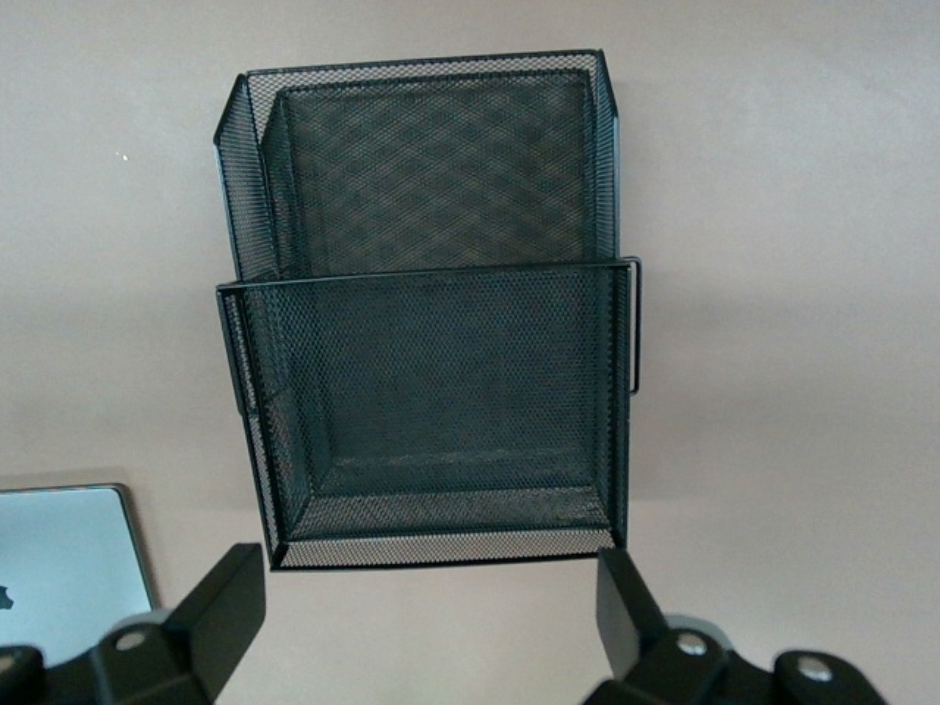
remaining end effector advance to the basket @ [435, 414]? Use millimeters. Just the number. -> 350
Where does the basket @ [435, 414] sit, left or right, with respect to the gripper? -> left
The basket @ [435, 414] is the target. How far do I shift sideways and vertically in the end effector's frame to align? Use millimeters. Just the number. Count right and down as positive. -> [-20, 35]
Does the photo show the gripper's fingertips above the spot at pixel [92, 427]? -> no
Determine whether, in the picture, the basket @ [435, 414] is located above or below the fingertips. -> above
